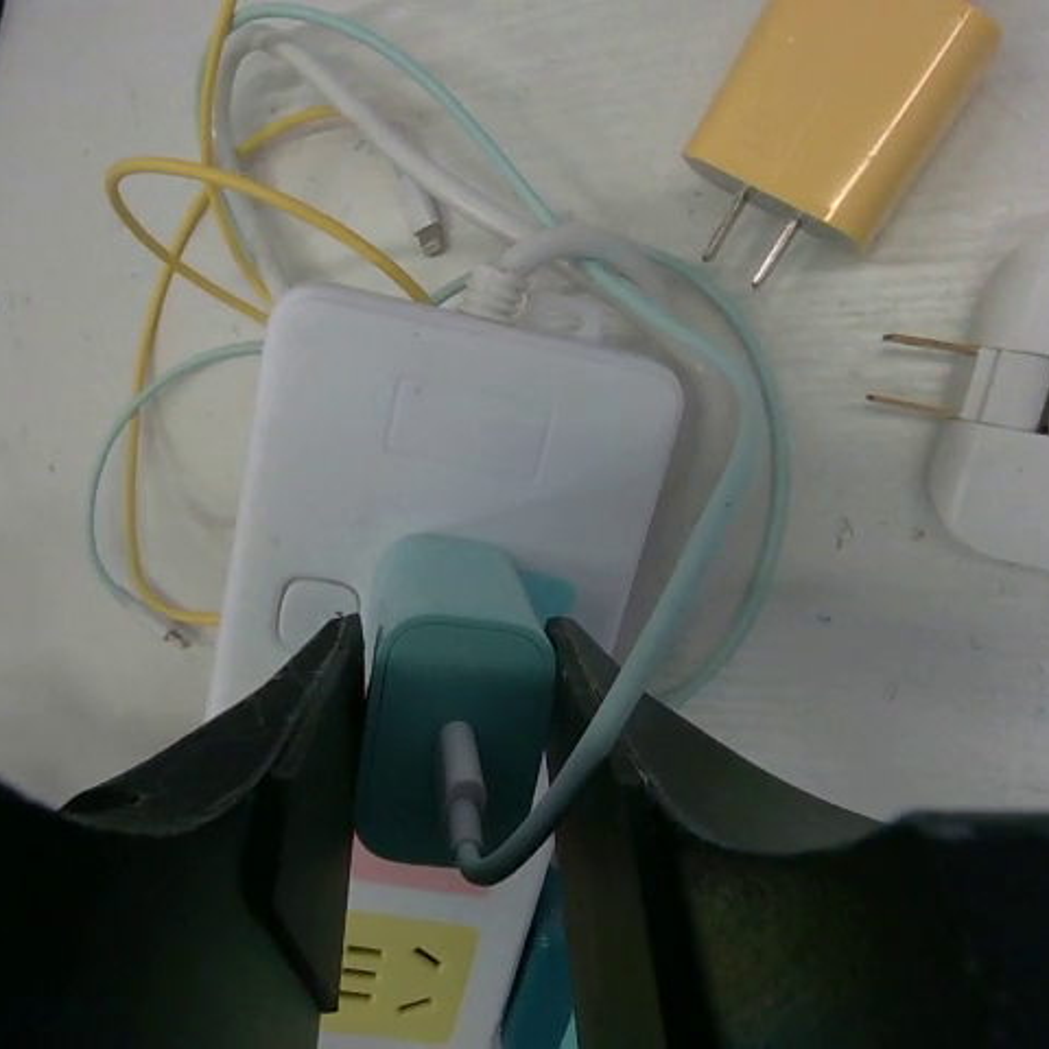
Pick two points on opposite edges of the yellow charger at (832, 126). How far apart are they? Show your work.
Actual size ≈ 4.2 cm
Opposite edges: (731, 69), (917, 175)
Size in pixels = √((917 - 731)² + (175 - 69)²) = 214 px
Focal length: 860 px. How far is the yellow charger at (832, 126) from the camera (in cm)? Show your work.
Depth = focal length × actual size / size in pixels = 860 × 4.2 / 214 = 16.9 cm
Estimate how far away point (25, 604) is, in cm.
31.6
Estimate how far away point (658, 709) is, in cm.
10.3
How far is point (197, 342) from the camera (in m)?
0.266
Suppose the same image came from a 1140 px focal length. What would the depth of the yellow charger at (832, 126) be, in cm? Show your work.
Depth = focal length × actual size / size in pixels = 1140 × 4.2 / 214 = 22.4 cm
